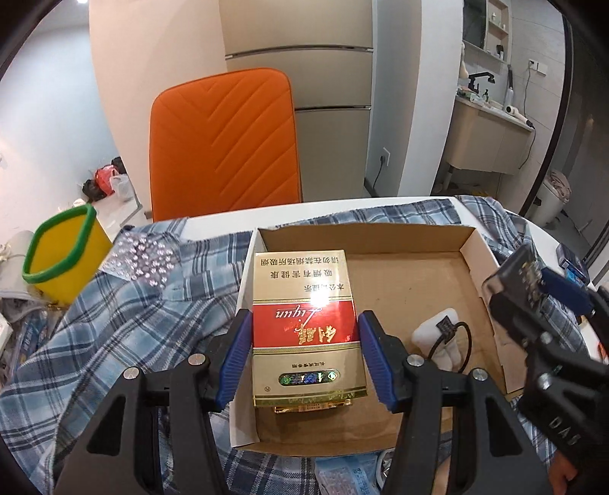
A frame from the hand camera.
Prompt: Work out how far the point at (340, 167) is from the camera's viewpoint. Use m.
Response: About 0.933m.

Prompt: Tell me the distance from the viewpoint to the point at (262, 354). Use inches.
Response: I'd estimate 4.1in.

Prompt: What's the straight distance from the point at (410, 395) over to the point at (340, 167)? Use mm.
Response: I'd say 973mm.

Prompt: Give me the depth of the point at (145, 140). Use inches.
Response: Around 42.7in.

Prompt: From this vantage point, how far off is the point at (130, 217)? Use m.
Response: Close to 1.546m.

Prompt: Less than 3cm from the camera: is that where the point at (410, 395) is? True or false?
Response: false

